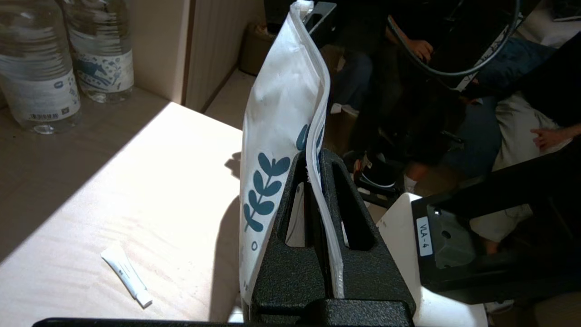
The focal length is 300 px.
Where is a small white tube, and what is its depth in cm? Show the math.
Position in the image: (114, 255)
Endpoints: (108, 247), (148, 305)
Size in pixels = √((148 − 108)² + (305 − 247)²) = 70 px
Real size ≈ 7.3 cm
Depth = focal length × real size / size in pixels = 300 × 7.3 / 70 = 31.3 cm
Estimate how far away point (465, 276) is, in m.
0.212
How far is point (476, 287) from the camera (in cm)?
21.2
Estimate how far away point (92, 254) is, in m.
0.295
